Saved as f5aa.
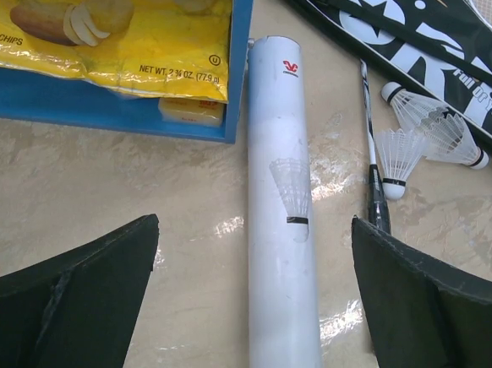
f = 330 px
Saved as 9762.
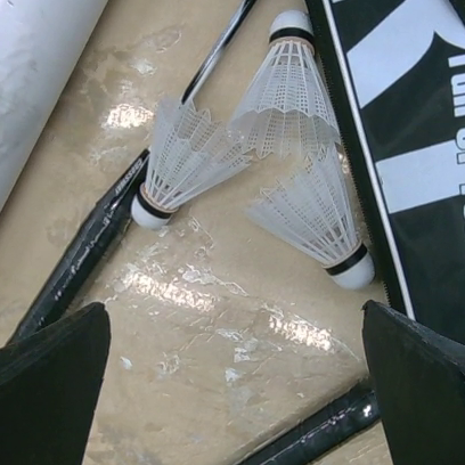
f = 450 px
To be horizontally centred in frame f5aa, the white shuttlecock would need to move left.
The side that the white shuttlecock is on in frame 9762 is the right.
